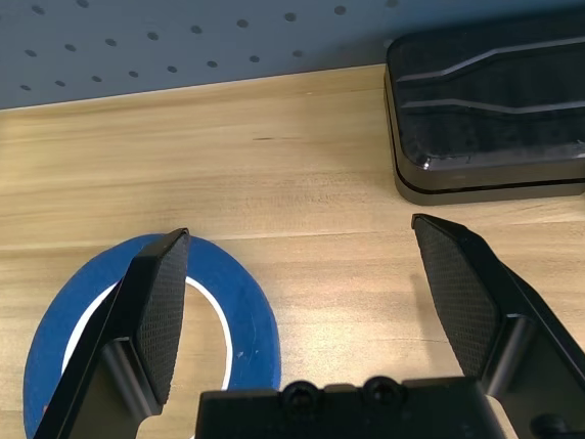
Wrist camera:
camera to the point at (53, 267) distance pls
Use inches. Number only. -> 9.0
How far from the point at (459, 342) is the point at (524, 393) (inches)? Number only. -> 0.8
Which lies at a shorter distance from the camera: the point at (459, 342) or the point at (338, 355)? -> point at (459, 342)
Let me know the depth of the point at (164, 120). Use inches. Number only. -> 10.6
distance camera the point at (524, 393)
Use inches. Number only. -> 3.4
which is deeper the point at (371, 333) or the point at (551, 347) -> point at (371, 333)
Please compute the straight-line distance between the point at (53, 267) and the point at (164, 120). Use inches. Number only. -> 4.5
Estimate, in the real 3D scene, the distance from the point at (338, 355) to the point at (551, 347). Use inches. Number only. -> 4.9
